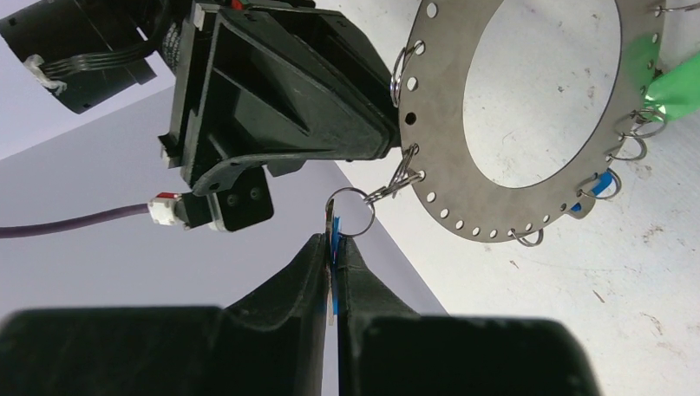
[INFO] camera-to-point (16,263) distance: 0.67 m
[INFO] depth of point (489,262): 0.44 m
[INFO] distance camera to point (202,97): 0.16 m
